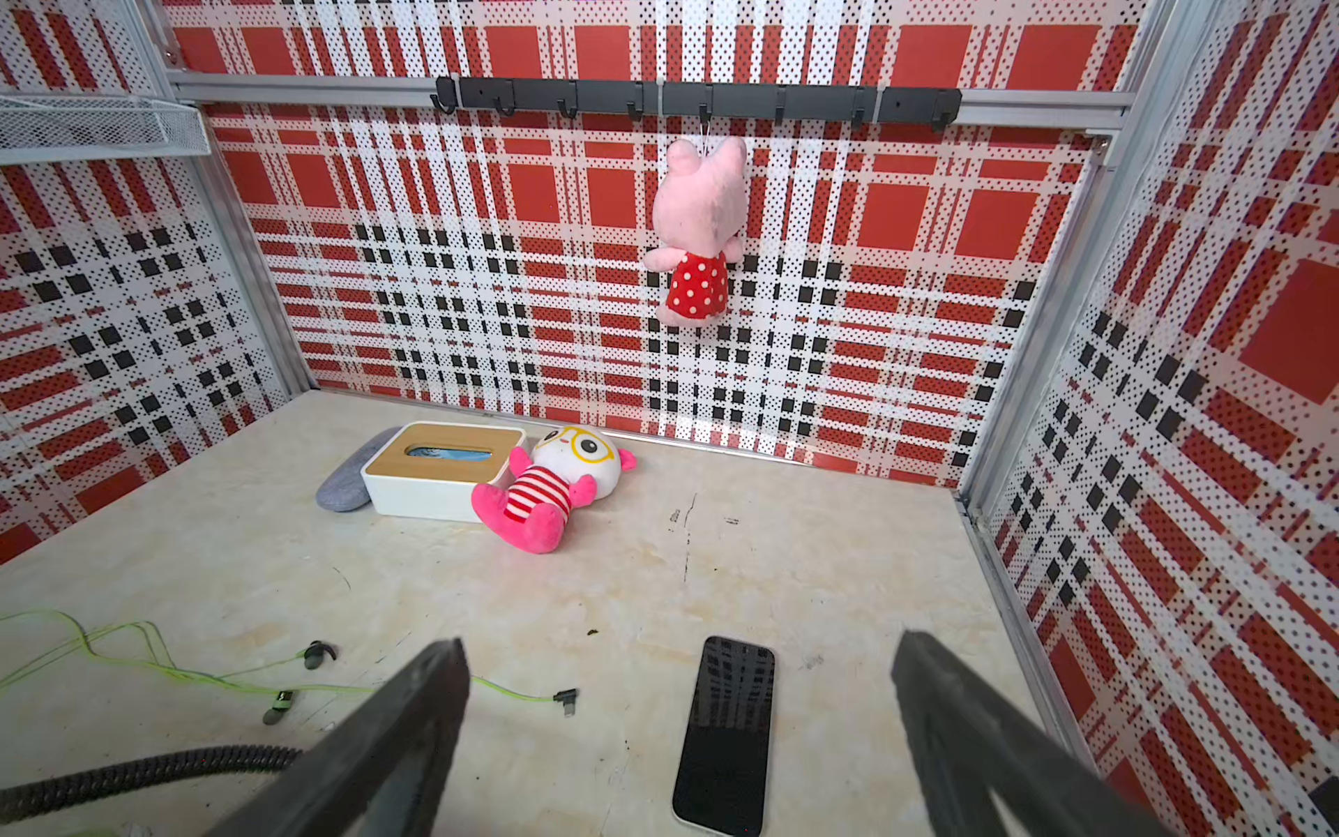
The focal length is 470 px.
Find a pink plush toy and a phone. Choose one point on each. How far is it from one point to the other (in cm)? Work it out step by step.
Pink plush toy: pixel (699, 213), depth ≈ 52.4 cm
Phone: pixel (727, 739), depth ≈ 39.9 cm
Offset in the image plane ≈ 46.7 cm
Depth offset = 52.4 - 39.9 = 12.5 cm
Straight-line distance = √(offset in the image plane² + depth offset²) = √(46.7² + 12.5²) = 48.3 cm
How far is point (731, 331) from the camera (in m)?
0.703
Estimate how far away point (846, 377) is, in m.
0.688
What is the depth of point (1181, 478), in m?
0.386
